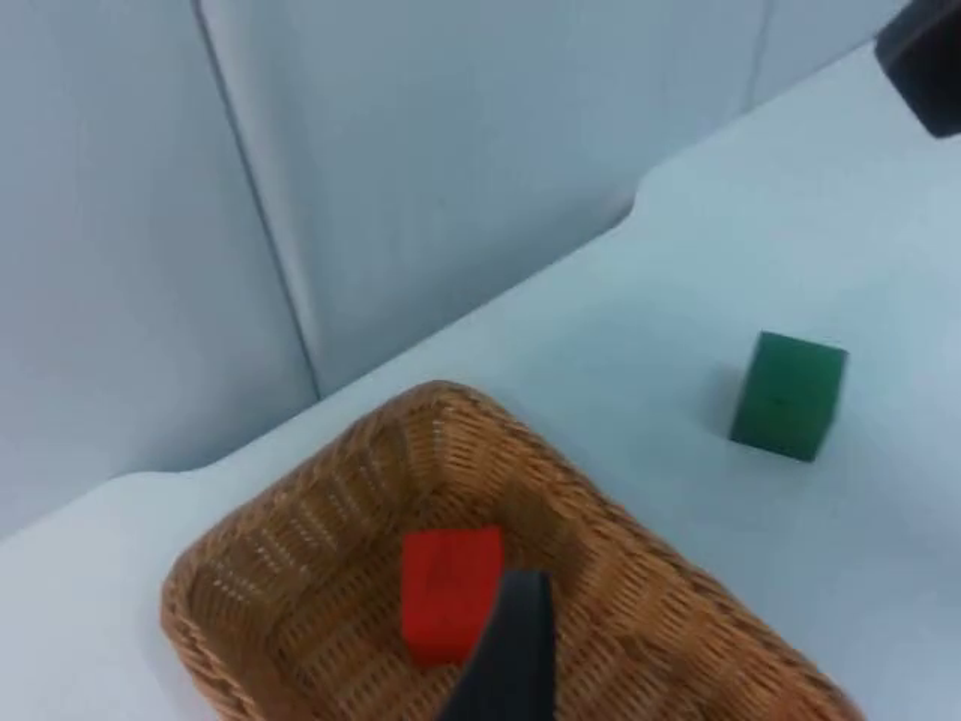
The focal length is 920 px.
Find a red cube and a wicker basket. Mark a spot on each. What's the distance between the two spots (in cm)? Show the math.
Red cube: pixel (446, 577), depth ≈ 43.3 cm
Wicker basket: pixel (302, 543), depth ≈ 47.9 cm
Offset across the image ≈ 7.7 cm
Depth offset = 47.9 - 43.3 = 4.6 cm
Distance = sqrt(offset across the image^2 + depth offset^2) = sqrt(7.7^2 + 4.6^2) = 9.0 cm
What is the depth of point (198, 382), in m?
0.538
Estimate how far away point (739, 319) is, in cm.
60.1
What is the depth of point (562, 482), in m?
0.459
